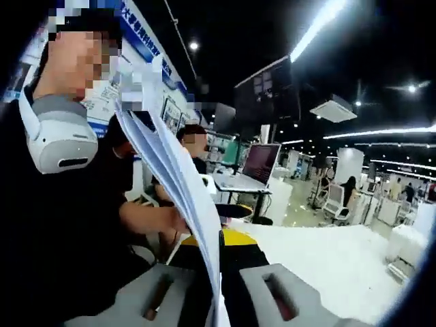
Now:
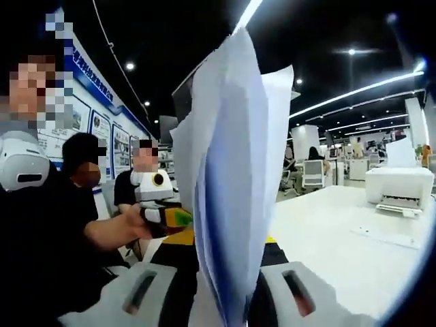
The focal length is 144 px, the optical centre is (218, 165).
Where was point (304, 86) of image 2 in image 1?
[361, 109]
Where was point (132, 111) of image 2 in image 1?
[189, 89]
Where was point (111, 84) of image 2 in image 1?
[171, 59]
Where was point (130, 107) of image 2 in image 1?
[187, 85]
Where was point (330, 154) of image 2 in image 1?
[369, 187]
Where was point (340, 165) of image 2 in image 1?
[374, 201]
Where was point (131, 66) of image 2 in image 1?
[195, 46]
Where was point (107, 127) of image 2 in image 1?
[160, 100]
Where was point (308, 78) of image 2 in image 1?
[366, 103]
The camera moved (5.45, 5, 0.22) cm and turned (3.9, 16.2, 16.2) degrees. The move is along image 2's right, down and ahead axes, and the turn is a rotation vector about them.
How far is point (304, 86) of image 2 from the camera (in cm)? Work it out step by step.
In image 1: (361, 109)
Lens distortion: too large to triangulate
Depth ~ 283.2 cm
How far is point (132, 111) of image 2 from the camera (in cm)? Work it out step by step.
In image 1: (189, 89)
Lens distortion: too large to triangulate
Depth ~ 310.9 cm
